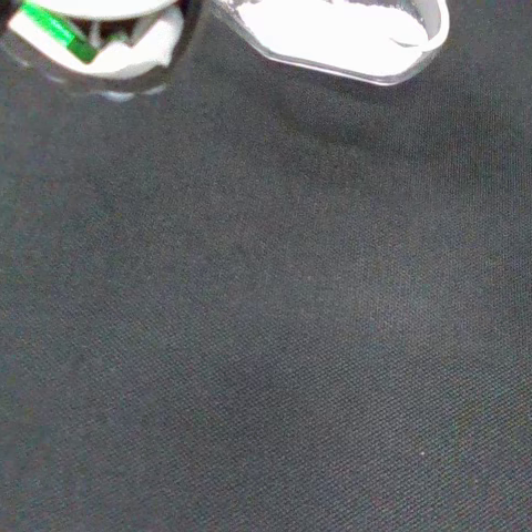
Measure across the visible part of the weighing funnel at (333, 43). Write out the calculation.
Real size ≈ 5.4 cm
Edges: (247, 43), (443, 43)
Apparent size = 443 - 247 = 196 px
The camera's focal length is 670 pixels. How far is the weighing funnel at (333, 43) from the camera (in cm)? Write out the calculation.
Depth = focal length * real size / apparent size = 670 * 5.4 / 196 = 18.5 cm
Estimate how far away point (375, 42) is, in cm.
18.6
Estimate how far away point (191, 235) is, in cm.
16.4
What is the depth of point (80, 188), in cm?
16.6
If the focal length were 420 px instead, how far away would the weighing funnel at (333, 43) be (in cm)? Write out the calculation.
Depth = focal length * real size / apparent size = 420 * 5.4 / 196 = 11.6 cm
